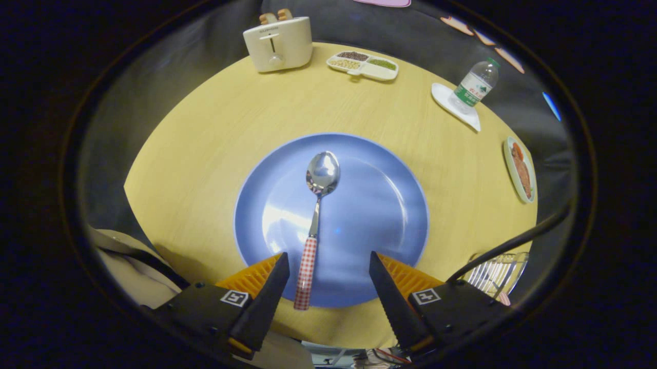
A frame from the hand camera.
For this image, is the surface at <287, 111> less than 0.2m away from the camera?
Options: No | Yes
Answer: No
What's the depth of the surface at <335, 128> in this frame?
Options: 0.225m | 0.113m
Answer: 0.225m
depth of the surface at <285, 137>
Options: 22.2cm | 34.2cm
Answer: 22.2cm
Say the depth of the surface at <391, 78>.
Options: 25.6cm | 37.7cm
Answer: 25.6cm
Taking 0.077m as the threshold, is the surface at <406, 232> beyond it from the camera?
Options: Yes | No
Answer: Yes
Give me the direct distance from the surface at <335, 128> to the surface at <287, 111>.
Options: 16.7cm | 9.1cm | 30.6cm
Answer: 9.1cm
